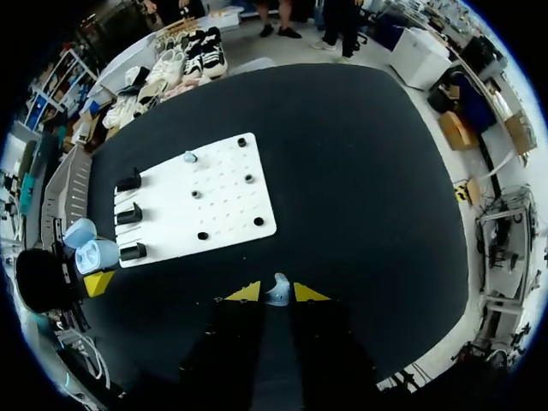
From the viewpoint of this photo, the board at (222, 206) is 24.1 centimetres away.
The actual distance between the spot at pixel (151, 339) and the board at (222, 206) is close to 29.9 centimetres.
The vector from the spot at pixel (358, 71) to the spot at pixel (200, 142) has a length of 38.5 centimetres.
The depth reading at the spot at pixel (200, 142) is 26.6 centimetres.
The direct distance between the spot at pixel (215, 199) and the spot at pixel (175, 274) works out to 13.4 centimetres.
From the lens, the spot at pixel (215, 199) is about 24.3 centimetres away.
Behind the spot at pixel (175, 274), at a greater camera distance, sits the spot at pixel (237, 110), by 3.8 centimetres.
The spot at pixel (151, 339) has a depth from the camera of 21.7 centimetres.
